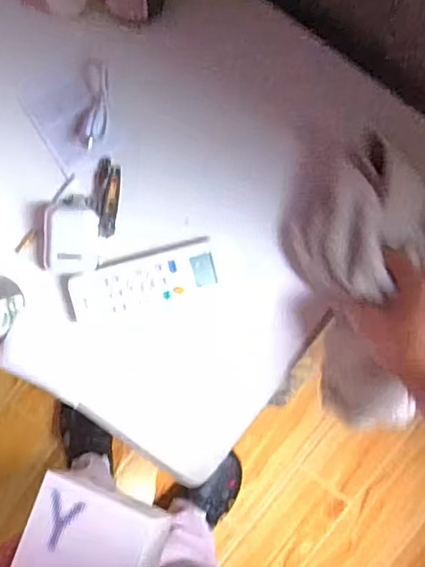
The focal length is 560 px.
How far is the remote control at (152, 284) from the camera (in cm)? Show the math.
Edges: (68, 302), (214, 262)
Actual span across the line of sight ≈ 12.9 cm
Span in pixels = √((214 − 68)² + (302 − 262)²) = 151 px
Distance = focal length × actual span / span in pixels = 560 × 12.9 / 151 = 47.8 cm
